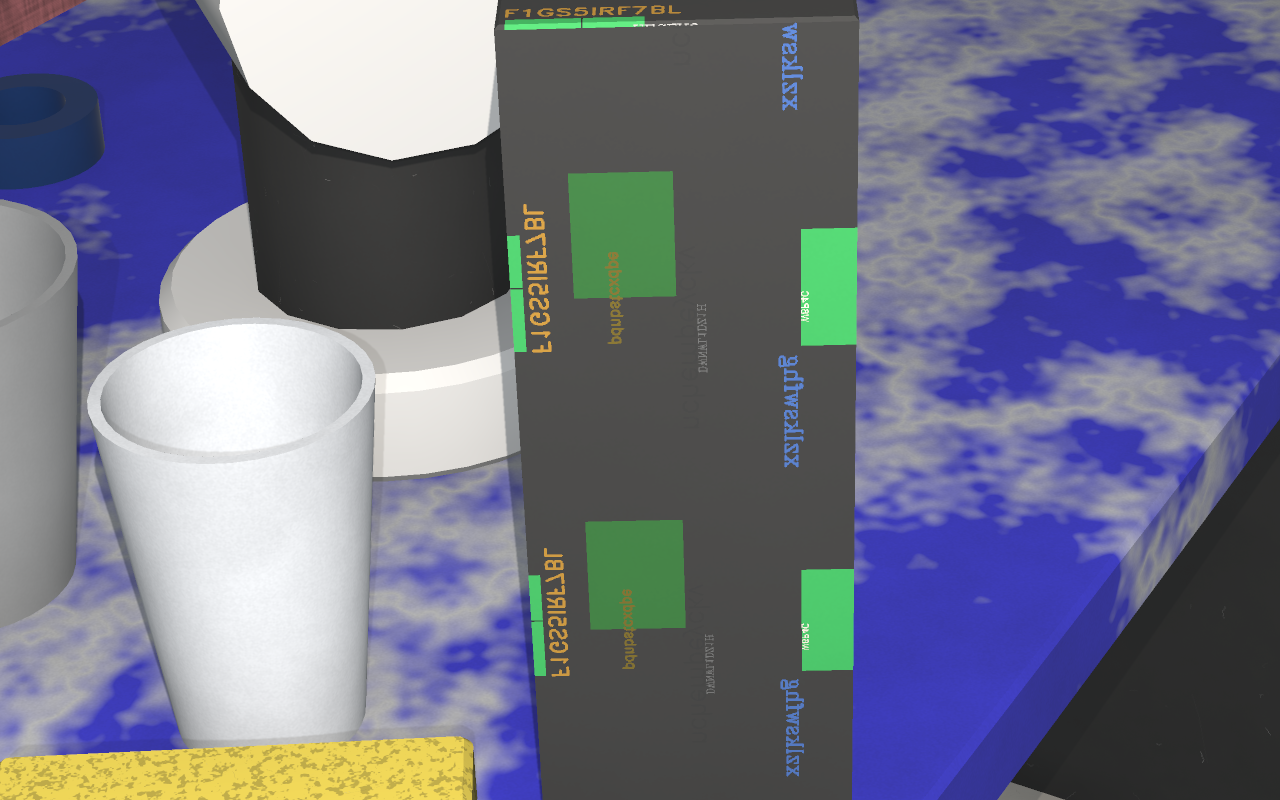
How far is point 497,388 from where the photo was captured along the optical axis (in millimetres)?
773

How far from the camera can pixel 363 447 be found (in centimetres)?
64.0

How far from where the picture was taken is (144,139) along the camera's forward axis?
98.2cm

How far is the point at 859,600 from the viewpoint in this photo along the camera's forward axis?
72.5 cm

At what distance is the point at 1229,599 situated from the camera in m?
1.635

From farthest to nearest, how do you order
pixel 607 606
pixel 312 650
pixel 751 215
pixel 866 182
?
pixel 866 182 → pixel 312 650 → pixel 607 606 → pixel 751 215

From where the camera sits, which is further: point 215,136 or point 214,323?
point 215,136

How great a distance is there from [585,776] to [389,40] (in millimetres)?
208

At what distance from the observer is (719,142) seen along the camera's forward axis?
550 mm

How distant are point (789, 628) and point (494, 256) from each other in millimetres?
217

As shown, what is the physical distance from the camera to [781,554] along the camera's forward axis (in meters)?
0.600

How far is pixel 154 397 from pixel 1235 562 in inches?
41.98

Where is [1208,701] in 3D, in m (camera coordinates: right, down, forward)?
(0.343, 0.182, 1.678)

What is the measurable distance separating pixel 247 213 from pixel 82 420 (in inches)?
3.32

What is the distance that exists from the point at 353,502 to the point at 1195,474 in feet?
0.864

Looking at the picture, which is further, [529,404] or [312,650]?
[312,650]

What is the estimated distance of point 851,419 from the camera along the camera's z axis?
583mm

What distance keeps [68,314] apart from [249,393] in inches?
2.31

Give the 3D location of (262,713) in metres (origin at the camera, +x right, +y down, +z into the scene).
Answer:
(-0.090, 0.074, 0.660)

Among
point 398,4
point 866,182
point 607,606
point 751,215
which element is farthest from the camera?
point 866,182

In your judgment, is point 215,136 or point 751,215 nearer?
point 751,215

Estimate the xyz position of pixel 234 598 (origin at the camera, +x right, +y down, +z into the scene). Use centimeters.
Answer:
(-9.3, 4.6, 63.8)

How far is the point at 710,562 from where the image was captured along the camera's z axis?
602 mm
